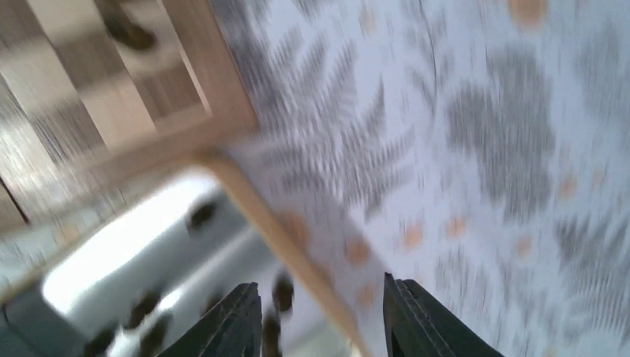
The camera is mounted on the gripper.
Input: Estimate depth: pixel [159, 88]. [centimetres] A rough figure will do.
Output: 19
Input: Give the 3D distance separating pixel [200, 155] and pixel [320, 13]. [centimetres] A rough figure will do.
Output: 12
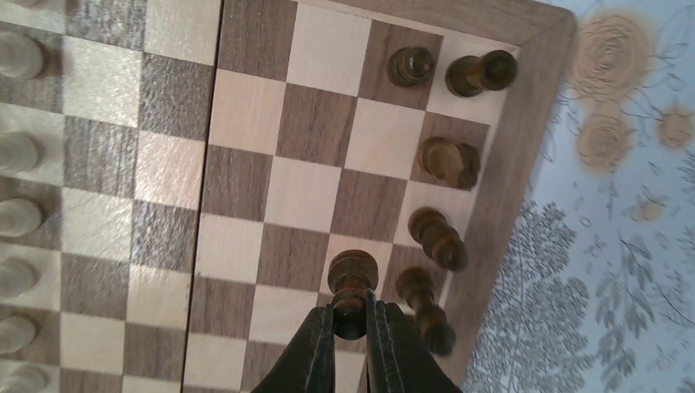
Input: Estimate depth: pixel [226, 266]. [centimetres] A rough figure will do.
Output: 16
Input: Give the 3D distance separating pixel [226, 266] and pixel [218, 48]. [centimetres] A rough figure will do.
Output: 9
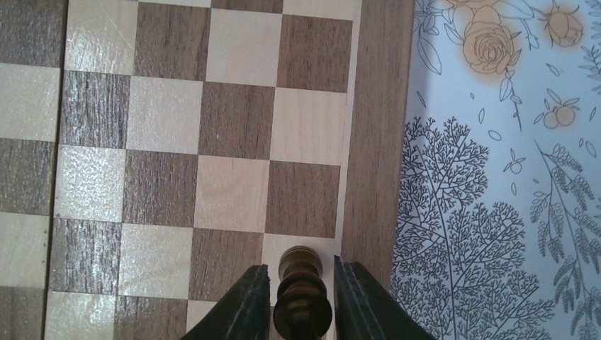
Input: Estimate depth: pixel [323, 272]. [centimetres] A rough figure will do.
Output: 13
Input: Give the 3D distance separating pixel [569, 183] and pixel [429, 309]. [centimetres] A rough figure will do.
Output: 10
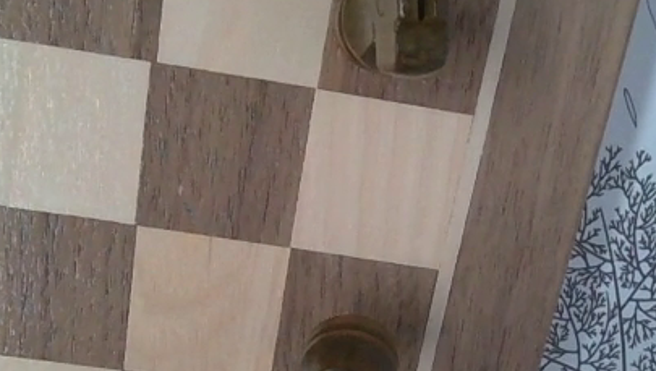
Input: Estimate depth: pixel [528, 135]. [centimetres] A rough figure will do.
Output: 13
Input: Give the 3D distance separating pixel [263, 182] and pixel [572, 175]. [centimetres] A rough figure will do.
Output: 6
